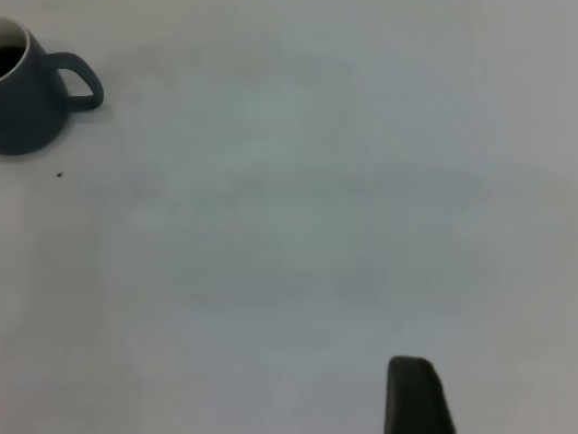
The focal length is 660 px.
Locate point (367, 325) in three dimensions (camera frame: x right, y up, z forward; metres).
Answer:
(0.053, -0.073, 0.447)

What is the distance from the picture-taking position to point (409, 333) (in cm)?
44.3

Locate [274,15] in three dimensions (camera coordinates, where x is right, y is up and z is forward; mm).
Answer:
(-12, 176, 584)

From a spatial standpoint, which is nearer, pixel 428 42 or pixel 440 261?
pixel 440 261

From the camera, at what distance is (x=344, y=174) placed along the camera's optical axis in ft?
1.654

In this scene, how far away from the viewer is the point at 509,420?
41.6 centimetres

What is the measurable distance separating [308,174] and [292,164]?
0.61 inches

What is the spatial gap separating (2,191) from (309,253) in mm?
236

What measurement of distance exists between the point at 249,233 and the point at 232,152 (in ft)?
0.237

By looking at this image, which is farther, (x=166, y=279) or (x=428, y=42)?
(x=428, y=42)

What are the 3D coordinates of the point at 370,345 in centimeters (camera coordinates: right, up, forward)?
(5.4, -8.5, 44.0)

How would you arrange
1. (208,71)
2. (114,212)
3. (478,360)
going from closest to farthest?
(478,360), (114,212), (208,71)

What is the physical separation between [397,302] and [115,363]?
0.631 ft

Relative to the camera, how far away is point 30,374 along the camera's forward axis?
43.3 cm

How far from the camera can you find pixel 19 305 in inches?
17.98

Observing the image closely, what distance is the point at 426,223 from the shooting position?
19.03 inches

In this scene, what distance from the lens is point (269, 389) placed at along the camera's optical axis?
0.426 m

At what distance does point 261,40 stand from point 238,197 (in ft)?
0.509

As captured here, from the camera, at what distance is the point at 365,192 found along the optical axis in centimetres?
49.6

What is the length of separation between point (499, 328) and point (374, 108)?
0.197 meters

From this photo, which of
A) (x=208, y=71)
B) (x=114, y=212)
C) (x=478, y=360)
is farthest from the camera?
(x=208, y=71)

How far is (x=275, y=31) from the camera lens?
0.575 meters
